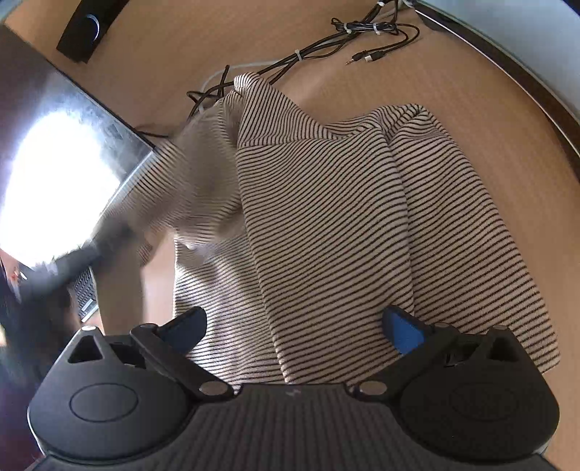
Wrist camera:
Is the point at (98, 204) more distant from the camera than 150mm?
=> Yes
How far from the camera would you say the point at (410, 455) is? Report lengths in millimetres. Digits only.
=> 36
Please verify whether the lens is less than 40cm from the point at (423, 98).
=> Yes
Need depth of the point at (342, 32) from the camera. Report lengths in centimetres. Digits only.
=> 30.2
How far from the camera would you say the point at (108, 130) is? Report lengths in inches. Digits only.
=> 9.7
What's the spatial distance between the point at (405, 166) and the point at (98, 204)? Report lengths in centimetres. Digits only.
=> 43.6
